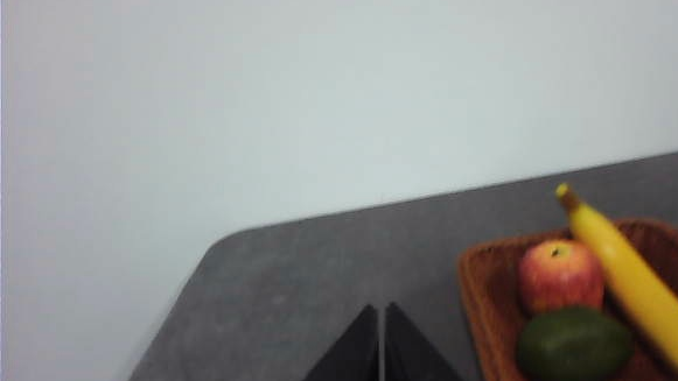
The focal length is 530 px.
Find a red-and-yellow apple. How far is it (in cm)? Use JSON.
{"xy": [560, 275], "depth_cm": 41.5}
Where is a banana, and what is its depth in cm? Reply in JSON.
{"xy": [642, 290], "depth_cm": 40.8}
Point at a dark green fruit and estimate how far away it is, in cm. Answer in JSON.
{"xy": [574, 347], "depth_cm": 36.4}
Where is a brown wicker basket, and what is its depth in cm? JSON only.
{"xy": [490, 333], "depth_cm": 38.5}
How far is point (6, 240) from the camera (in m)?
0.768
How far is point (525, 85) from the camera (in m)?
0.725
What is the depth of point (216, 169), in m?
0.747
